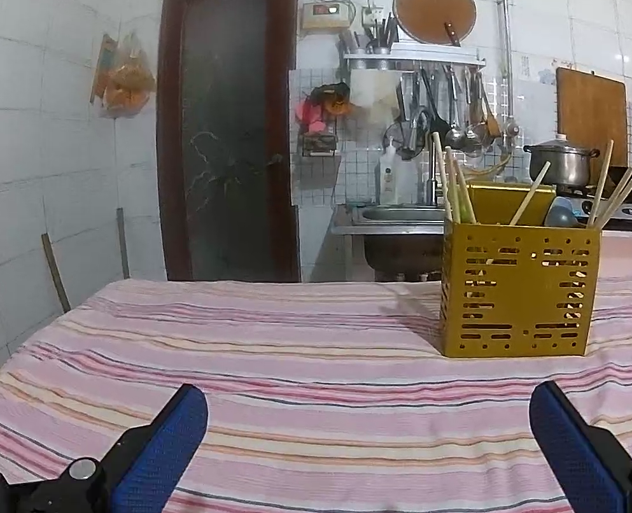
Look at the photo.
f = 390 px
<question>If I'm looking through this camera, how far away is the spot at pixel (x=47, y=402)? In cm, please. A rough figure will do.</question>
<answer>Its depth is about 27 centimetres.</answer>
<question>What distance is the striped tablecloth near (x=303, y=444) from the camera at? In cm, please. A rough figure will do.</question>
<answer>It's about 24 centimetres away.</answer>
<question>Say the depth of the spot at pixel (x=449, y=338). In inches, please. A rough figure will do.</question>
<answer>Approximately 14 inches.</answer>
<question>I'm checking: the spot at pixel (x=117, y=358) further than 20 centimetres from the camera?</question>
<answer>Yes.</answer>
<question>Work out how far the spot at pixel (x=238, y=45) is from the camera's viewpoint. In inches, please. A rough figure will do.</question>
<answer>The spot at pixel (x=238, y=45) sits about 62 inches away.</answer>
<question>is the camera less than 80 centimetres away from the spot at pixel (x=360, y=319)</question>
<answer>Yes.</answer>
